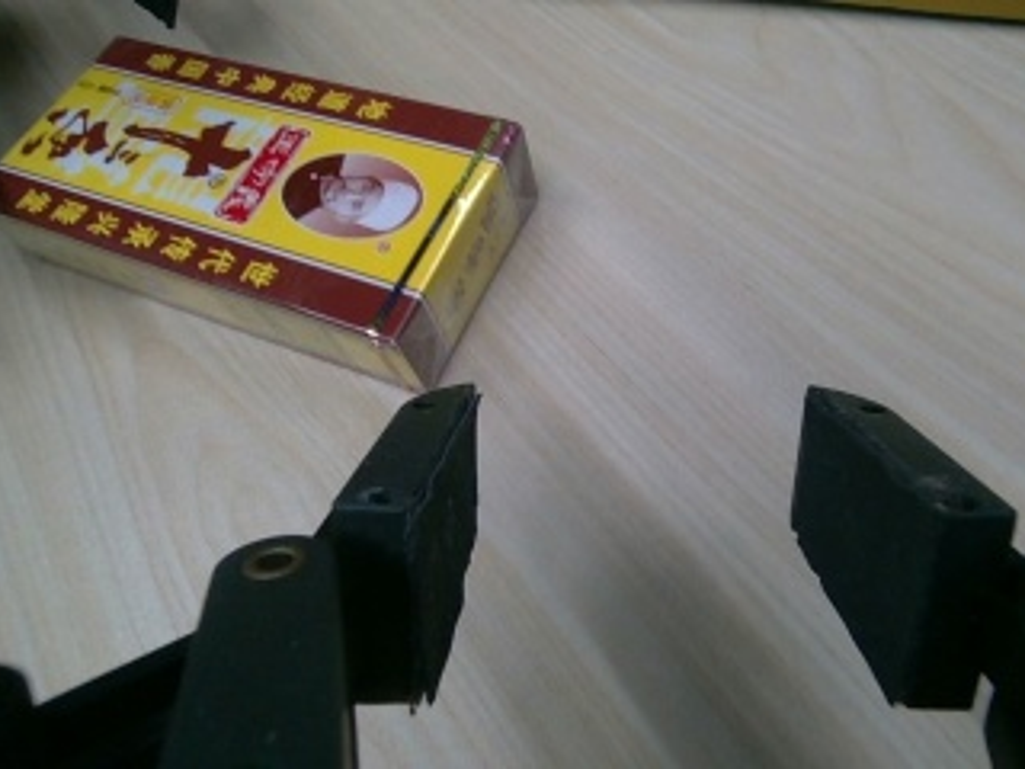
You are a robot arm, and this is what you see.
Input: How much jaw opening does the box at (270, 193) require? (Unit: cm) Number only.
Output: 6.2
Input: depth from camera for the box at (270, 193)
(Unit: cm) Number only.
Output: 15.2
